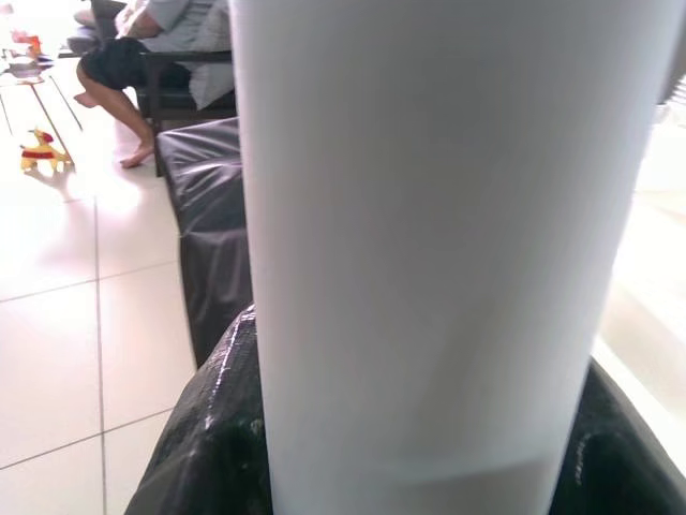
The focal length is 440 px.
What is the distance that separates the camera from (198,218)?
0.263 m

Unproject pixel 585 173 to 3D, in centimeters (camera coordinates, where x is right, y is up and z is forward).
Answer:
(2.8, 0.9, 4.9)

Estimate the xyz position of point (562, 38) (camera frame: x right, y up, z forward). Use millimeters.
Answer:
(22, 21, 43)

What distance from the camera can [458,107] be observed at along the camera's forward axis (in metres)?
0.046

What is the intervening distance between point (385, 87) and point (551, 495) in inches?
2.36

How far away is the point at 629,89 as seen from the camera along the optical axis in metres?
0.047

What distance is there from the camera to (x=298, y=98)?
0.166 feet

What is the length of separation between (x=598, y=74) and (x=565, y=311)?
0.094ft

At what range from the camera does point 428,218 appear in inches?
1.97

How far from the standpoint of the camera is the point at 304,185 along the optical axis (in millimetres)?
53

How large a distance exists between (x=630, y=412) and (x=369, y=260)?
4.4 centimetres

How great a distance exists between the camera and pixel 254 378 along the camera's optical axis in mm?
63

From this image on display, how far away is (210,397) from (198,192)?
0.806ft

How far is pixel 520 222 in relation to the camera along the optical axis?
1.97 inches

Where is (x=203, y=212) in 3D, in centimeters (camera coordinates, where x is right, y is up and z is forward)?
(-8.7, 2.4, 26.8)

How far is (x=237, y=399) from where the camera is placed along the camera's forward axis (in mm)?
60
